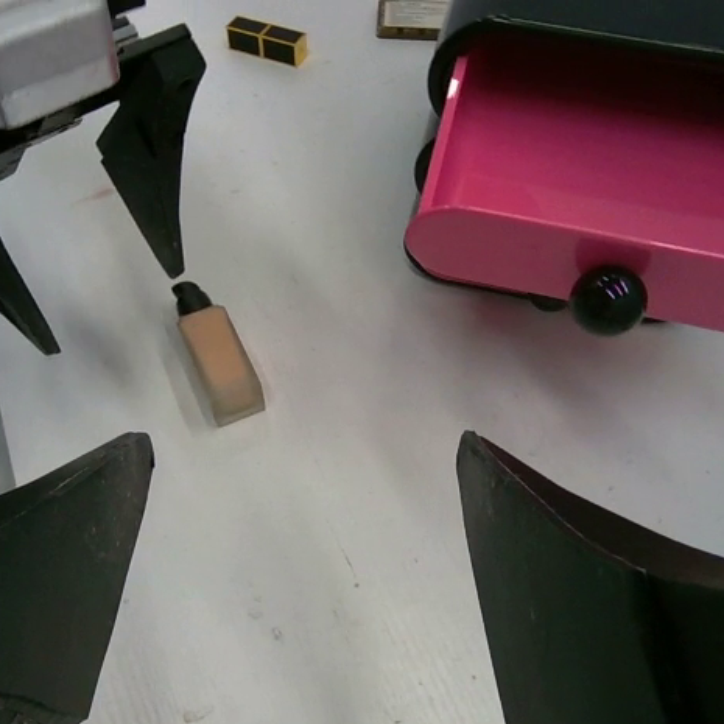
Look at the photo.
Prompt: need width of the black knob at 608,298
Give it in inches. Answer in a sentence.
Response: The black knob at 608,298 is approximately 1.2 inches in width.

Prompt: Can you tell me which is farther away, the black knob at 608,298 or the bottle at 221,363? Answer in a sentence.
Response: Comparing the bottle at 221,363 and the black knob at 608,298, the more distant object is the bottle.

